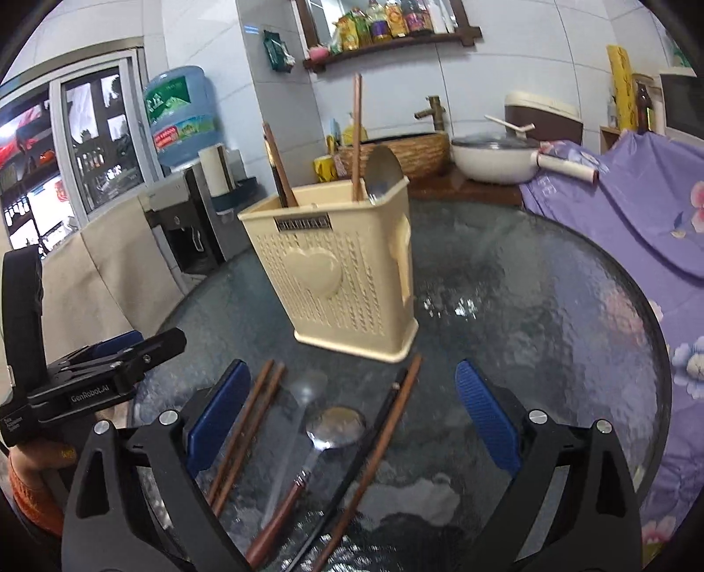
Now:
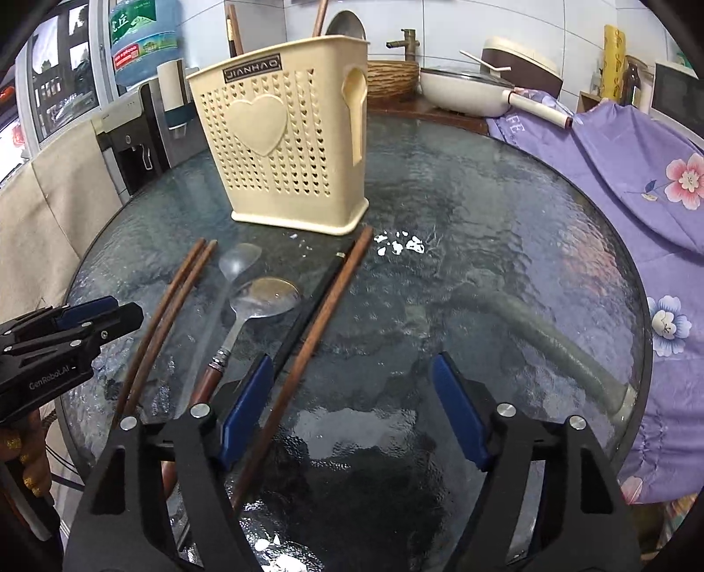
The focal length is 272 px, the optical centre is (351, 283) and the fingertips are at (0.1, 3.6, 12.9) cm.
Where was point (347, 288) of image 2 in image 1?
[402, 415]
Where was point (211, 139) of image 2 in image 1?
[271, 274]
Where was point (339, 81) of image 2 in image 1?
[386, 243]
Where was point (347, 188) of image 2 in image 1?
[399, 324]
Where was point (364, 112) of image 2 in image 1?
[409, 250]
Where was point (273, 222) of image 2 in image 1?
[334, 348]
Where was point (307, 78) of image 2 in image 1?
[356, 240]
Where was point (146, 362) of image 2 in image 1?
[234, 471]
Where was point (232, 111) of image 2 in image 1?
[289, 259]
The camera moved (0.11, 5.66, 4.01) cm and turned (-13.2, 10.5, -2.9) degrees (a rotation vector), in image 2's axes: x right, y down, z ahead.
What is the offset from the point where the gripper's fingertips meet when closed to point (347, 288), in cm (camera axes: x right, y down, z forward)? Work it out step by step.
In image 1: (402, 415)
Lens distortion: too large to triangulate
Estimated depth ≈ 18.5 cm
Right of the camera = (x - centre x) · depth / focal length = (347 - 351) · 18.5 / 272 = -0.3 cm
Down from the camera = (y - centre y) · depth / focal length = (288 - 283) · 18.5 / 272 = 0.3 cm
Offset = (right, down, depth) - fingertips = (-0.3, 0.3, 18.5) - (0.1, 3.6, 12.9) = (-0.4, -3.3, 5.6) cm
Between the fingers? no
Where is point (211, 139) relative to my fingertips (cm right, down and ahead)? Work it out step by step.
In image 1: (271, 274)
Lens distortion: too large to triangulate
Estimated depth ≈ 19.0 cm
Right of the camera ≈ -12.3 cm
Down from the camera ≈ -12.7 cm
Offset = (right, down, depth) - fingertips = (-12.3, -12.7, 19.0) - (0.1, 3.6, 12.9) = (-12.4, -16.3, 6.1) cm
Between the fingers? no
